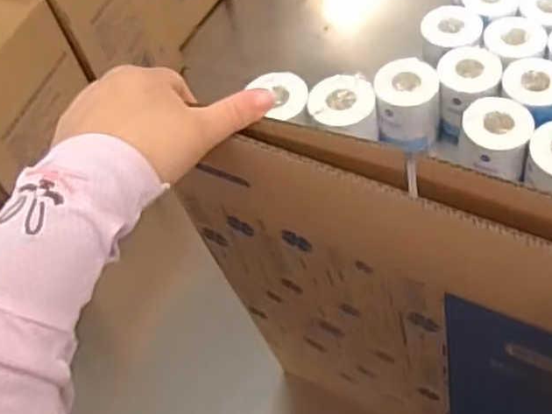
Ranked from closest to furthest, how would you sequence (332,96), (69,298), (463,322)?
(69,298)
(463,322)
(332,96)

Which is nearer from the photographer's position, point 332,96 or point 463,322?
point 463,322

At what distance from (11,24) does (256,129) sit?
567 millimetres

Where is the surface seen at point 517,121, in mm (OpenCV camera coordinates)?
(336, -118, 929)

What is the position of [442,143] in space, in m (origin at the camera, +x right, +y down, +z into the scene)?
(0.263, -0.098, 1.075)

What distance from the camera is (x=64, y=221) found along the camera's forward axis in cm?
36.9

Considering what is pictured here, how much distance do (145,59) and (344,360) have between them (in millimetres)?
639

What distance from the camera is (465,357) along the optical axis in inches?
21.18

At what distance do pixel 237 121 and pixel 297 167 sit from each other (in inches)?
1.83

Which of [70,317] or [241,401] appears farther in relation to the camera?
[241,401]

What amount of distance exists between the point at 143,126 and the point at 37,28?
586 mm

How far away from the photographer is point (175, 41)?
122.7 cm

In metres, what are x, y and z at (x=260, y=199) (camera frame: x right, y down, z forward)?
(-0.009, -0.006, 0.508)

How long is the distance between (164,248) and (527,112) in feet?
2.135

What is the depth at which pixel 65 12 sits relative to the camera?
0.935 meters

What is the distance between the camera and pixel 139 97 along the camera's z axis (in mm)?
414

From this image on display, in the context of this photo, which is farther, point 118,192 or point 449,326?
point 449,326

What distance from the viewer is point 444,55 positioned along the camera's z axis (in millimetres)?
1047

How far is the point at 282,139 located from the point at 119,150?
0.332 feet

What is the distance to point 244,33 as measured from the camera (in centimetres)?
142.8

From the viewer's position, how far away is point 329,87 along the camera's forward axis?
102.9 cm

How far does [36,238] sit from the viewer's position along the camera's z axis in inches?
14.51

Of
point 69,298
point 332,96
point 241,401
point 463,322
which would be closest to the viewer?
point 69,298
